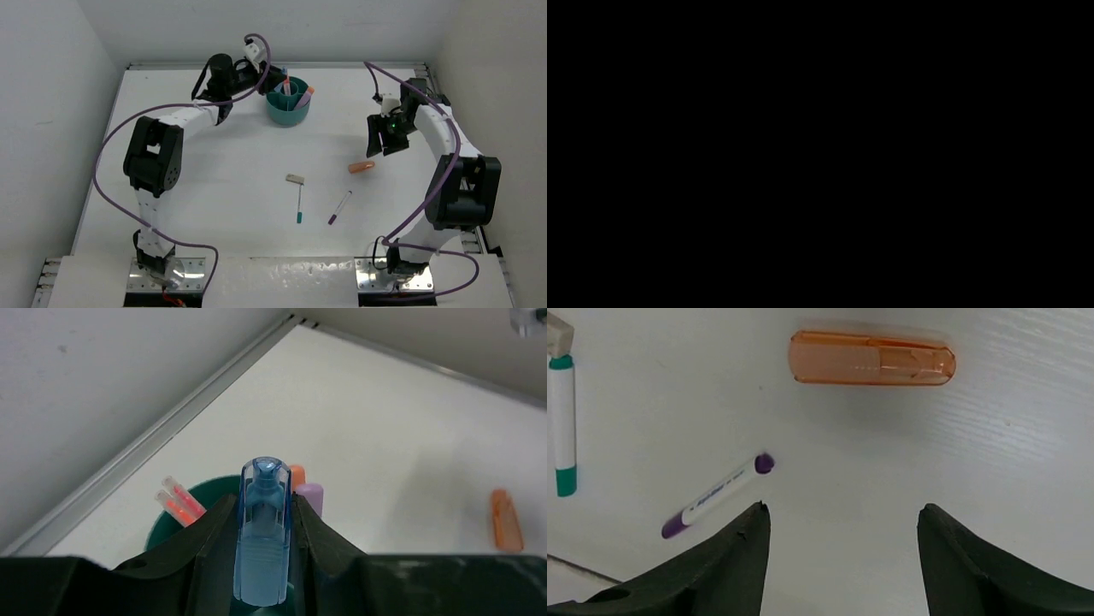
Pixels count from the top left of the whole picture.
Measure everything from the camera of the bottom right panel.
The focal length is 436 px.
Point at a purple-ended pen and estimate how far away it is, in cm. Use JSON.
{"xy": [717, 496], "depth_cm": 29.7}
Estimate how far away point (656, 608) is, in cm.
6.4
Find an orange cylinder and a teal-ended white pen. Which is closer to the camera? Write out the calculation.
Orange cylinder: at (872, 358), depth ≈ 21.6 cm
Teal-ended white pen: at (562, 427), depth ≈ 29.9 cm
Comparison: 21.6 < 29.9
Closer to the camera: orange cylinder
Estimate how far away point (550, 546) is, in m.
0.389
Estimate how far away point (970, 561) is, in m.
0.093
